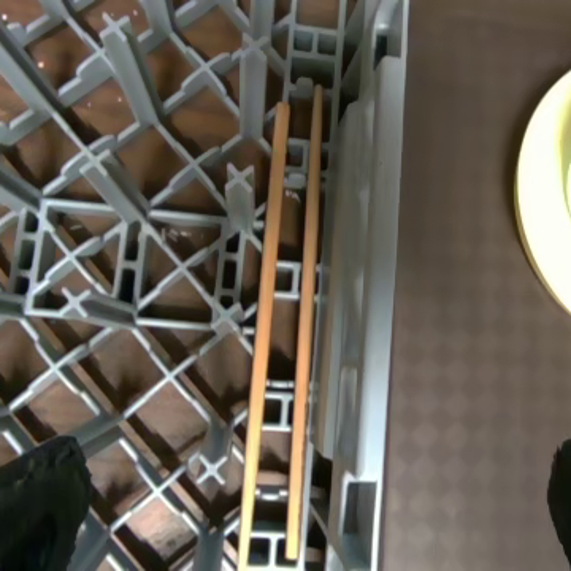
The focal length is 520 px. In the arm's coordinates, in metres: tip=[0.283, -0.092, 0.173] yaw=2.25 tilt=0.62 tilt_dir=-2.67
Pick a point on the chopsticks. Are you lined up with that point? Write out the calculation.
Chopsticks: at (265, 318)
Where the gripper would land if it went straight down: (261, 402)
Gap right in the image: about 0.000 m
Gap up in the image: about 0.042 m
Image right, in the arm's axes = (cos(yaw), sin(yaw)) = (cos(2.25), sin(2.25)) = (-0.628, 0.778)
Image up, in the arm's axes = (-sin(yaw), cos(yaw)) = (-0.778, -0.628)
Move = gap right * image right + gap up * image up = 0.000 * (-0.628, 0.778) + 0.042 * (-0.778, -0.628) = (-0.033, -0.026) m
Goal = tip + move = (0.283, -0.092) + (-0.033, -0.026) = (0.250, -0.118) m
Distance to move = sqrt((-0.033)^2 + (-0.026)^2) = 0.042 m
Lined up (within 0.02 m)? 0.042 >= 0.02, so no
